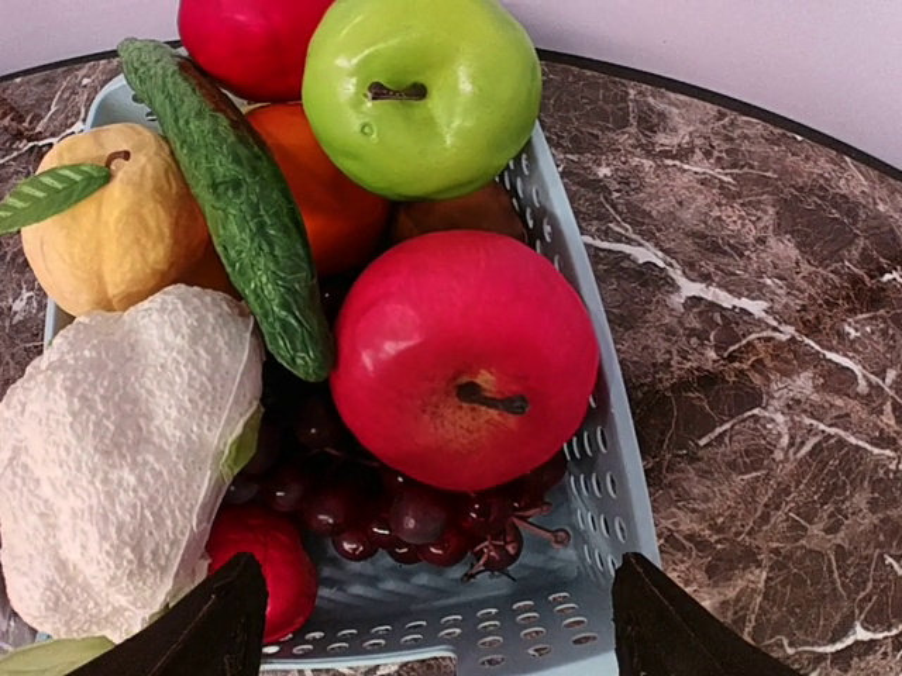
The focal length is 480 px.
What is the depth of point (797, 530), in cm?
18.8
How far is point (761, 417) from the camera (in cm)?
20.6
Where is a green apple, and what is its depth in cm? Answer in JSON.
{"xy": [420, 88], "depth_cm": 12.3}
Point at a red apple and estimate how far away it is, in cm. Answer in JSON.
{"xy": [464, 357], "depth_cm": 11.4}
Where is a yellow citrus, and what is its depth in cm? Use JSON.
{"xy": [114, 233], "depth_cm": 12.8}
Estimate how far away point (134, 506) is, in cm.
8.6
